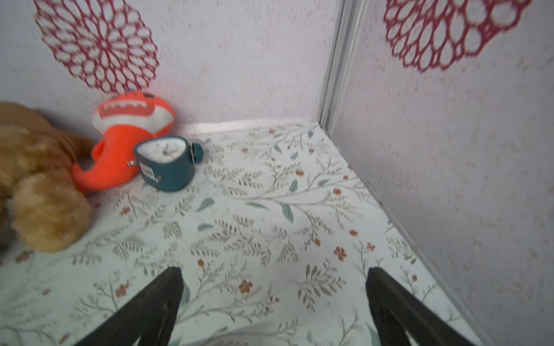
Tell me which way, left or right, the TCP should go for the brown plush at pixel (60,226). Left
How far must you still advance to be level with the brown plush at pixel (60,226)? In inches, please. 4.7 inches
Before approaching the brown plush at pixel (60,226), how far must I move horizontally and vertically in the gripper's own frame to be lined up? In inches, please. 10.5 inches left; 3.0 inches down
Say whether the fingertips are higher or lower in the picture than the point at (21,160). Lower
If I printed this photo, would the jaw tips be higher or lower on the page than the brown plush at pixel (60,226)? Lower
